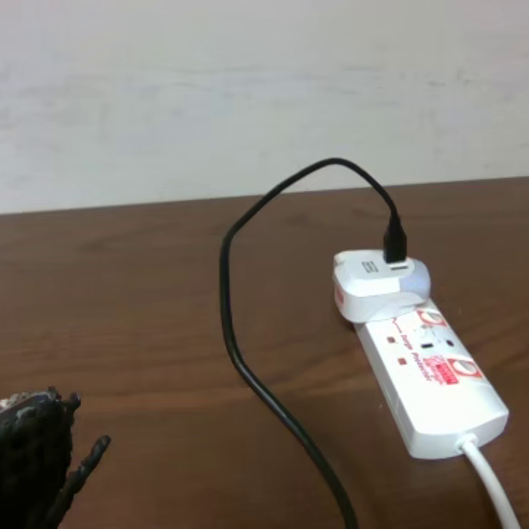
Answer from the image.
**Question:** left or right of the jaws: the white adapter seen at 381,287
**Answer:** Right, judging by the image.

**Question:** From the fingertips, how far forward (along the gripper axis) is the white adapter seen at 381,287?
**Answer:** Approximately 23.4 centimetres.

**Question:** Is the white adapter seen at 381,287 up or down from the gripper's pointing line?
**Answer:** Go down.

